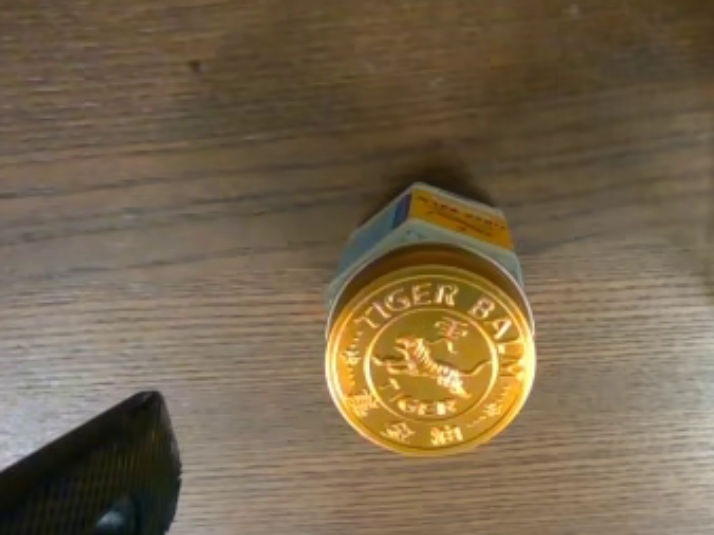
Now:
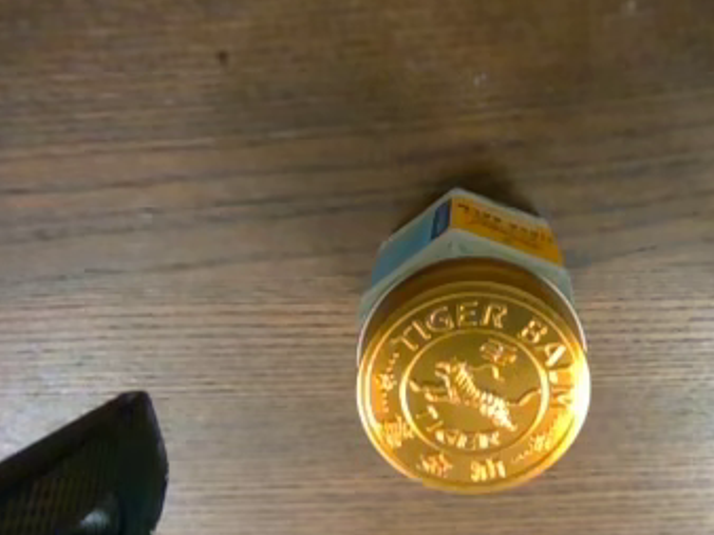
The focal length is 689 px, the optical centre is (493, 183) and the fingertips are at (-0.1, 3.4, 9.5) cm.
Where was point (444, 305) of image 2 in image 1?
[401, 286]
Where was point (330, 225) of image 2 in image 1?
[301, 219]
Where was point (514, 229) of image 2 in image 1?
[469, 218]
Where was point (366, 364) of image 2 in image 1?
[333, 343]
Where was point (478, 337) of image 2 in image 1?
[432, 314]
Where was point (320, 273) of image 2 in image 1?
[292, 265]
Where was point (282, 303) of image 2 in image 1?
[258, 294]
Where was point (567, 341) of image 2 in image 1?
[513, 316]
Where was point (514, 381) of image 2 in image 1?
[466, 354]
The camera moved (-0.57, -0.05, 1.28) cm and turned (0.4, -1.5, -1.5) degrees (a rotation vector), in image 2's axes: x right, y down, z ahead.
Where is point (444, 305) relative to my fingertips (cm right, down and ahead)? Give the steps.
Match in image 1: (401, 286)
Lens distortion: small
Corrected for the turn = (401, 286) rotated by (-0.4, 1.5, 1.5) degrees = (416, 288)
Disparity in x = 416 − 444 = -28 px
Pixels from centre = 416 − 493 = -77 px
Depth = (focal length × move right − pixels from centre × move ahead) ÷ disparity = (689 × (-0.57) − (-77) × 1.28) ÷ (-28) = (-392.73 − (-98.56)) ÷ (-28) = -294.17 ÷ (-28) = 10.5 cm
Right of the camera = (x − centre x) × depth ÷ focal length = (444 − 493) × 10.5 ÷ 689 = -0.7 cm
Down from the camera = (y − centre y) × depth ÷ focal length = (305 − 183) × 10.5 ÷ 689 = 1.9 cm
From the fingertips = (right, down, depth) − fingertips = (-0.7, 1.9, 10.5) − (-0.1, 3.4, 9.5) = (-0.6, -1.5, 1.0) cm
Is that point where the fingertips would close? no
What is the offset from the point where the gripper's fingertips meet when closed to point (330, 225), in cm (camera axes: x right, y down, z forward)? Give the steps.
Match in image 1: (301, 219)
Lens distortion: small
Corrected for the turn = (301, 219) rotated by (-0.4, 1.5, 1.5) degrees = (319, 219)
Disparity in x = 319 − 330 = -11 px
Pixels from centre = 319 − 493 = -174 px
Depth = (focal length × move right − pixels from centre × move ahead) ÷ disparity = (689 × (-0.57) − (-174) × 1.28) ÷ (-11) = (-392.73 − (-222.72)) ÷ (-11) = -170.01 ÷ (-11) = 15.5 cm
Right of the camera = (x − centre x) × depth ÷ focal length = (330 − 493) × 15.5 ÷ 689 = -3.7 cm
Down from the camera = (y − centre y) × depth ÷ focal length = (225 − 183) × 15.5 ÷ 689 = 0.9 cm
From the fingertips = (right, down, depth) − fingertips = (-3.7, 0.9, 15.5) − (-0.1, 3.4, 9.5) = (-3.6, -2.5, 6.0) cm
Is that point where the fingertips would close? no
